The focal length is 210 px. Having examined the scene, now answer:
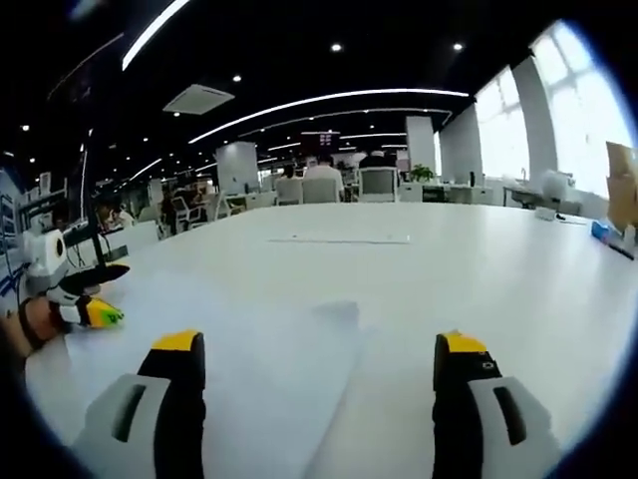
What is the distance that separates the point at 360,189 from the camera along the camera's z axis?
2.306 metres

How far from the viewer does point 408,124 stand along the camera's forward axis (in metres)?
4.591

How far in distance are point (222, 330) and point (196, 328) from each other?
1.21 inches

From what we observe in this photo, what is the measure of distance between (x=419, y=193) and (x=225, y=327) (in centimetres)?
303.2

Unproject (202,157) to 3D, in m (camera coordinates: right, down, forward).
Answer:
(-3.270, -2.396, 4.896)

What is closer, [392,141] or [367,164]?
[367,164]

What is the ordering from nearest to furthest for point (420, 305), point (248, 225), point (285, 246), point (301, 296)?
point (420, 305), point (301, 296), point (285, 246), point (248, 225)

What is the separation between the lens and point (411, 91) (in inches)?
115.30

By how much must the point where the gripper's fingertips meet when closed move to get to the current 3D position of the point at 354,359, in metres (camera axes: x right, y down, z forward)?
(0.014, 0.029, 0.006)

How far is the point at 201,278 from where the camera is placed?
287 mm

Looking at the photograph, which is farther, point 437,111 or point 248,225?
point 437,111

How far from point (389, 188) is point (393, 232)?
202.7cm

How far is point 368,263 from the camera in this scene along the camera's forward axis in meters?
0.298

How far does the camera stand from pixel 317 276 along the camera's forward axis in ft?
0.898

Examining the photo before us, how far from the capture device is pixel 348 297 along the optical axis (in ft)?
0.716

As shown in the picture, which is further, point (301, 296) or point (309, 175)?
point (309, 175)

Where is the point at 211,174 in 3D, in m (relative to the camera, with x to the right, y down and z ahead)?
(-2.990, -1.901, 5.082)

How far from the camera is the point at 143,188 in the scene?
4.570 meters

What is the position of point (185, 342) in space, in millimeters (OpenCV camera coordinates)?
(-65, 49, 79)

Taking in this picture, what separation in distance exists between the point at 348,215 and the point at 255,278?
1.555ft

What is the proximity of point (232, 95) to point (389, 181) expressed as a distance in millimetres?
2836

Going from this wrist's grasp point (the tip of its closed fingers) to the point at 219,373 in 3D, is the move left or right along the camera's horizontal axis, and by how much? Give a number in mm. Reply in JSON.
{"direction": "left", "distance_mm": 84}

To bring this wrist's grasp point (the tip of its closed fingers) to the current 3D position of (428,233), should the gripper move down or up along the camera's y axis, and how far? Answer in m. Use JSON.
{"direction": "up", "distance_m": 0.076}

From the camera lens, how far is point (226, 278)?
0.283 metres

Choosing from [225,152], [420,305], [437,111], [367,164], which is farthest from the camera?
[225,152]

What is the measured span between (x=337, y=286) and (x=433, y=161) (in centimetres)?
587.3

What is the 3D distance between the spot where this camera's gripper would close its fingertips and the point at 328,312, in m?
0.069
